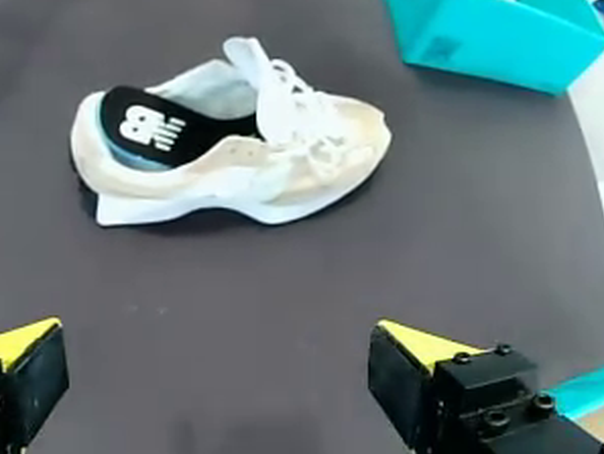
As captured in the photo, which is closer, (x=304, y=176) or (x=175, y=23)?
(x=304, y=176)

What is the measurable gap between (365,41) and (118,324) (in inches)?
16.87

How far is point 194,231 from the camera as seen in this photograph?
377 millimetres

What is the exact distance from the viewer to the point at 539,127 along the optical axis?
1.779 feet

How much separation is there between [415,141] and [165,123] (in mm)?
286

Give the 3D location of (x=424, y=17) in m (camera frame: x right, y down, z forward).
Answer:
(0.153, -0.236, 0.446)

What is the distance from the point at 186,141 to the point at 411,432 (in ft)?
0.939

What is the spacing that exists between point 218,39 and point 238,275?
268 millimetres

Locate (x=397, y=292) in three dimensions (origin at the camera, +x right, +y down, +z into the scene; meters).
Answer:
(0.094, 0.064, 0.411)

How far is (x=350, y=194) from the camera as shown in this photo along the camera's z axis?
1.406ft

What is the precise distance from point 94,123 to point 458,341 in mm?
388

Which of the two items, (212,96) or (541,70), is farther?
(541,70)

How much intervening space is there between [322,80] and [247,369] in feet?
1.033

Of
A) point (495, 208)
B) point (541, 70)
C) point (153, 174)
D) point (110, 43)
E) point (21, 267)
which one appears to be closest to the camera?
point (153, 174)

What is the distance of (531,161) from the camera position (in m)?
0.515

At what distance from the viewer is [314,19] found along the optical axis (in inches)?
19.40

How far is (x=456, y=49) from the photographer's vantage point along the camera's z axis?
477 mm

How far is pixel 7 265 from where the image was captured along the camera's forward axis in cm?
31.9

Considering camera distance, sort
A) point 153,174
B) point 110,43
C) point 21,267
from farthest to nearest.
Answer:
1. point 110,43
2. point 21,267
3. point 153,174

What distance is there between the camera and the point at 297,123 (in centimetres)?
32.9

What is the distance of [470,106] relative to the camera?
51.3 cm

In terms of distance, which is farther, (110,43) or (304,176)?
(110,43)

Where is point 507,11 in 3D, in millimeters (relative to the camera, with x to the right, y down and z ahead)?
(249, -233, 409)
